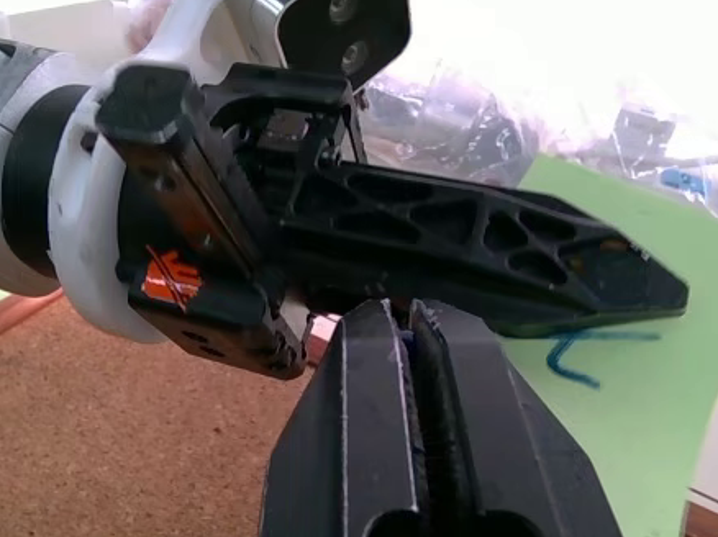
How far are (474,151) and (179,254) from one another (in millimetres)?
390

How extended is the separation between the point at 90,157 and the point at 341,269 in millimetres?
59

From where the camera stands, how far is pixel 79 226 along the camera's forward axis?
0.133 metres

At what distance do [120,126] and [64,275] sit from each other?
5.4cm

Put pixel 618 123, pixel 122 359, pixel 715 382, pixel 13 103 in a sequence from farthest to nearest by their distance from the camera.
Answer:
1. pixel 618 123
2. pixel 122 359
3. pixel 13 103
4. pixel 715 382

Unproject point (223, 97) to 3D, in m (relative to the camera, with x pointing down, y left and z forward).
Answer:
(-0.036, 0.029, 0.136)

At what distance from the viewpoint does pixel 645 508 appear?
0.387 ft

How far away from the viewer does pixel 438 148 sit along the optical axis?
0.501 m

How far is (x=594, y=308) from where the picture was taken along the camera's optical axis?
0.413ft

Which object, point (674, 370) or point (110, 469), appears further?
point (110, 469)

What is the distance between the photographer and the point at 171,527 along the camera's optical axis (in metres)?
0.217

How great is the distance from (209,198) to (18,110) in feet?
0.238

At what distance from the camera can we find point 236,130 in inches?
5.48

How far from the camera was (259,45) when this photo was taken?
0.151m

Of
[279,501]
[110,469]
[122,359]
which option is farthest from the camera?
[122,359]

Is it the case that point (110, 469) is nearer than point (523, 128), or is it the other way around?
point (110, 469)

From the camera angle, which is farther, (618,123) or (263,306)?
(618,123)

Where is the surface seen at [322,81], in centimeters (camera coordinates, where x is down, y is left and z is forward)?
(-4.0, 0.8, 13.8)

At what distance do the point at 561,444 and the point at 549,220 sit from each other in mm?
72

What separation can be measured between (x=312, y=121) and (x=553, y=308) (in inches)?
2.47

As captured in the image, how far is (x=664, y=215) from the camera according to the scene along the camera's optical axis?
14.0 cm

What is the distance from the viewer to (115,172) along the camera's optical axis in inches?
5.33

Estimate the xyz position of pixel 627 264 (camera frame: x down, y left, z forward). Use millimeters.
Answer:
(-1, -53, 130)
